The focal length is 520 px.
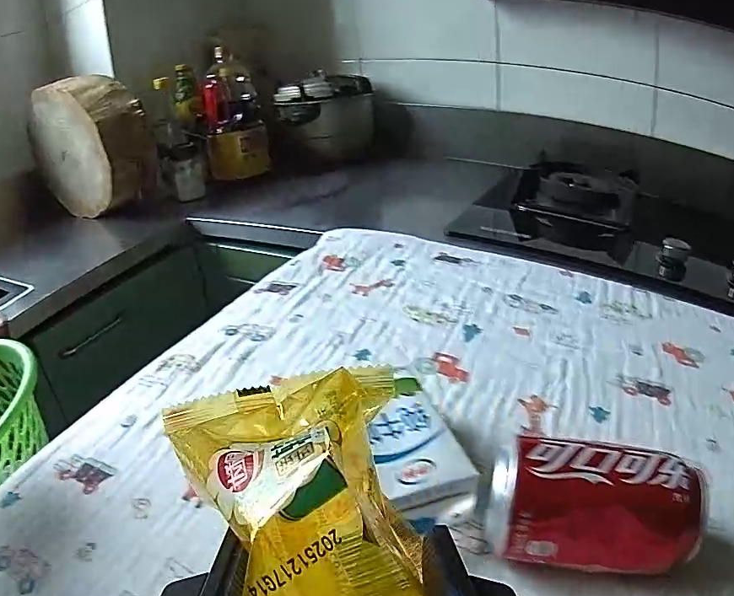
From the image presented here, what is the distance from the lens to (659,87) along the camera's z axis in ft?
2.775

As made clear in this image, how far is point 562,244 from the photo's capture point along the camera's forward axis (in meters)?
0.666

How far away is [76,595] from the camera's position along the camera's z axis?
0.227 metres

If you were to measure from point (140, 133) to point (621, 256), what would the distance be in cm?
78.8

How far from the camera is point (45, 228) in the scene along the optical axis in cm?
94.7

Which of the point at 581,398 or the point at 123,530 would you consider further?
the point at 581,398

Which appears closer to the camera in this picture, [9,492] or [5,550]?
[5,550]

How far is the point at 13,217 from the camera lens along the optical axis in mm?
998

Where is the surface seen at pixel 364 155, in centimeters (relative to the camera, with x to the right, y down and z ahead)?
(-0.2, -31.6, 111.9)

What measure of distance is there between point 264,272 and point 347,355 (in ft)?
1.427

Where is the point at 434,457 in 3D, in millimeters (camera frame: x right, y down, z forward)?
(37, 83, 263)

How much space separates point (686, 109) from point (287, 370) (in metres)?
0.923

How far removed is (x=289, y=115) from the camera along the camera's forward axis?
3.295 feet

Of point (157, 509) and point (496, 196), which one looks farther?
point (496, 196)

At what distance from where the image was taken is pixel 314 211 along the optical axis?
0.830 metres

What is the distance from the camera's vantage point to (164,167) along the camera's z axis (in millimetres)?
920

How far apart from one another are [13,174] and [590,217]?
3.865ft

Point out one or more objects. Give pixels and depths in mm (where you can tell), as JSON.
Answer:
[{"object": "red can", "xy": [597, 506], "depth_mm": 209}, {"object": "yellow wrapper", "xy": [319, 552]}, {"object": "white carton", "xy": [420, 459], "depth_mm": 263}]
